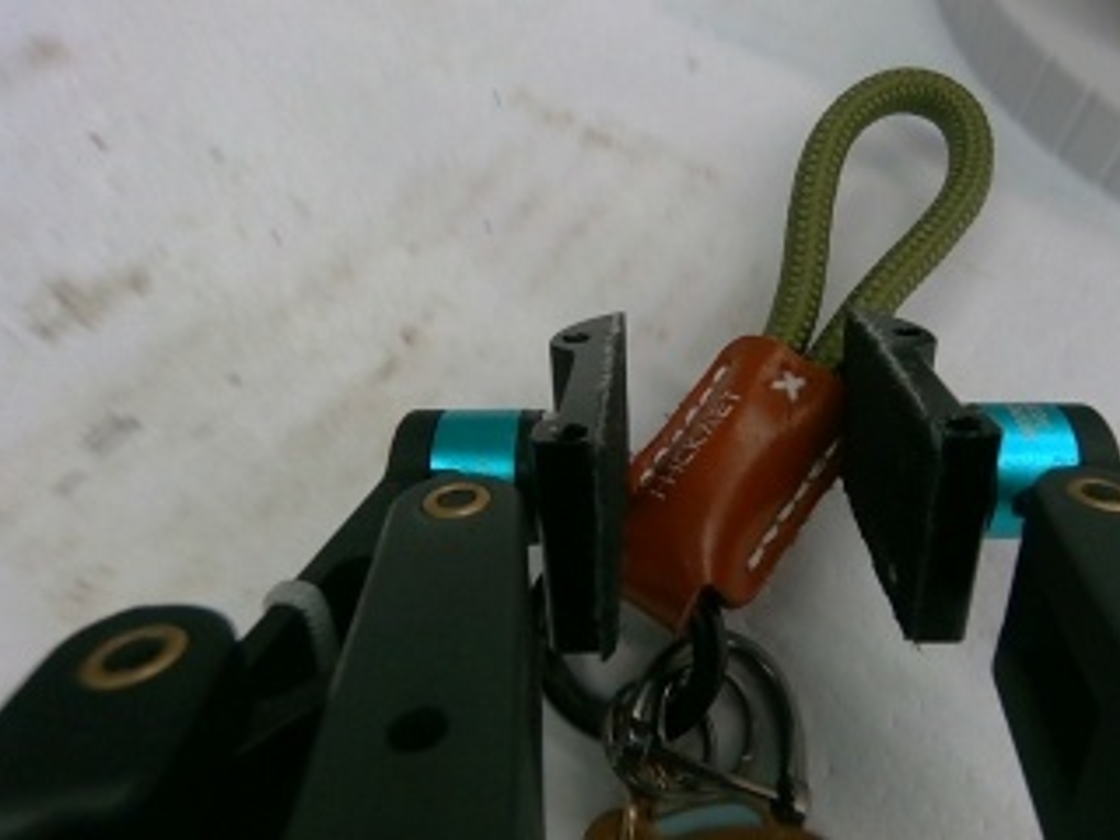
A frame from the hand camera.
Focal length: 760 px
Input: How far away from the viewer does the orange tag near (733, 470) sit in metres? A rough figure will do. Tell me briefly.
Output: It's 0.09 m away.
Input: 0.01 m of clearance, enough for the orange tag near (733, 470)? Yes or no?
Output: No
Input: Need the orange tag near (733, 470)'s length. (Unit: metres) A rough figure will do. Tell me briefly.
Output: Estimated 0.04 m.
